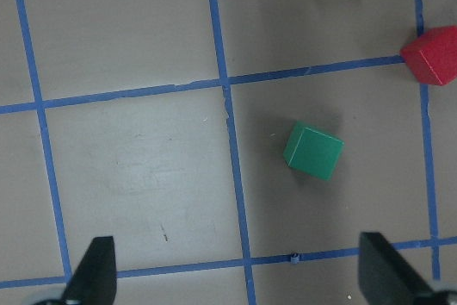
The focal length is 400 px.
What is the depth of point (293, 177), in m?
0.51
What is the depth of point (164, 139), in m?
0.51
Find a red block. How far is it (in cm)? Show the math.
Pixel: (440, 55)
Edges: (424, 33), (454, 77)
Size in the image = sqrt((454 - 424)**2 + (77 - 33)**2) = 53 px
True size ~ 6.1 cm
Depth = focal length * true size / size in the image = 400 * 6.1 / 53 = 46.0 cm
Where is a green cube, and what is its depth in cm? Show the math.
Pixel: (312, 152)
Edges: (304, 171), (320, 130)
Size in the image = sqrt((320 - 304)**2 + (171 - 130)**2) = 44 px
True size ~ 5.1 cm
Depth = focal length * true size / size in the image = 400 * 5.1 / 44 = 46.4 cm
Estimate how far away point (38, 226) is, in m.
0.53
